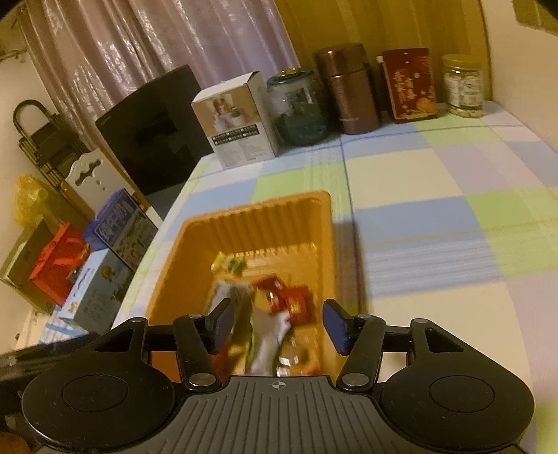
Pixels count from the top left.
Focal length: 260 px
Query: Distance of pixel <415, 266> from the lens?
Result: 0.266 meters
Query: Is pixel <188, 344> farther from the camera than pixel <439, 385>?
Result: yes
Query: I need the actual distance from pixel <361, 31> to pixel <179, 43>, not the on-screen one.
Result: 1.222 meters
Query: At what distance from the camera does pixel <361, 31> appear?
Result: 0.417 meters
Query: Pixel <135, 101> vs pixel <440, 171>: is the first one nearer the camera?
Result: no
